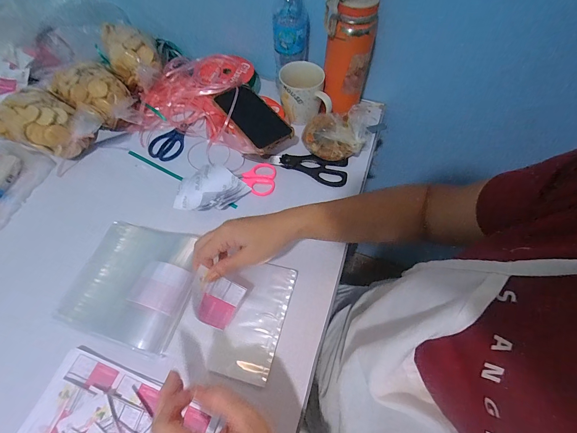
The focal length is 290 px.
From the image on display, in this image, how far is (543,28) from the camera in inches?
14.86

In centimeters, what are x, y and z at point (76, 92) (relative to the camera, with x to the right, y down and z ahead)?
(-38.4, -22.5, 52.8)

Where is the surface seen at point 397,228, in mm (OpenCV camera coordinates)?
(135, 14, 361)

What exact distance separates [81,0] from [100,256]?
56.5cm

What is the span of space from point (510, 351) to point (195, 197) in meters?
0.45

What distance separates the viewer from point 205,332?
1.265 ft

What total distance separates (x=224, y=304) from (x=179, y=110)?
0.43 meters

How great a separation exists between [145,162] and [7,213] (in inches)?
9.23

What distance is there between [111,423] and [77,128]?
1.461 feet

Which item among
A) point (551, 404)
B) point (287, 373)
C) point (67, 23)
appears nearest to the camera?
point (551, 404)

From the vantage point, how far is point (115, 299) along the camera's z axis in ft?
1.29

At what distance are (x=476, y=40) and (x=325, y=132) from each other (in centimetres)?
26.1

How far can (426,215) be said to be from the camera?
1.130ft

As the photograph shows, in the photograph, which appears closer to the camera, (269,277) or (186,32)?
(269,277)

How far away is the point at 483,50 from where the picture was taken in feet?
1.49

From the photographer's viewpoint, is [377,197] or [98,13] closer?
[377,197]

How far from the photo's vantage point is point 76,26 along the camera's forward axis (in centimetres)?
64.6

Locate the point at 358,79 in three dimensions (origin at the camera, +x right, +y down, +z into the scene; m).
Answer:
(0.126, -0.245, 0.521)

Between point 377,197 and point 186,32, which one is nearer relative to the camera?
point 377,197

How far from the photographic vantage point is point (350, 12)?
0.43 meters

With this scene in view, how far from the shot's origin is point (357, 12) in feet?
1.40

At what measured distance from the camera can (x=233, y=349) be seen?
1.245 feet

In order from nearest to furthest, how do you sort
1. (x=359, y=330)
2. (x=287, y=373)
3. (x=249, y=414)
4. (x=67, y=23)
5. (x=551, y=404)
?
1. (x=551, y=404)
2. (x=249, y=414)
3. (x=359, y=330)
4. (x=287, y=373)
5. (x=67, y=23)
